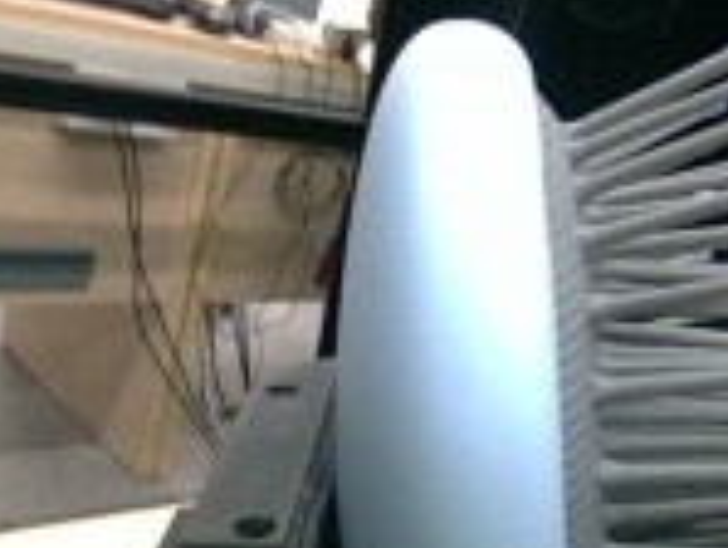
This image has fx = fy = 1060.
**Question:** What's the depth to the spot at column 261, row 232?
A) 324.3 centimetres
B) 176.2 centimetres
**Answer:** B)

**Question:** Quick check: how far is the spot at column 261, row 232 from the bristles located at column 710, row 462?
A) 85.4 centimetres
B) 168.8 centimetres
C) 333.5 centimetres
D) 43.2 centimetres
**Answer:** B)

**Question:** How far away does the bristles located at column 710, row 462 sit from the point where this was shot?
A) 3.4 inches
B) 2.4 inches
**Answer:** A)

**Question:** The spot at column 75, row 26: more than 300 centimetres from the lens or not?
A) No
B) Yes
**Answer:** A)

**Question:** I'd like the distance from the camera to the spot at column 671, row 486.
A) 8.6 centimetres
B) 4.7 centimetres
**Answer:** A)

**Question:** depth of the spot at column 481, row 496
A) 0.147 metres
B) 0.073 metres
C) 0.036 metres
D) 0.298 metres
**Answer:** B)

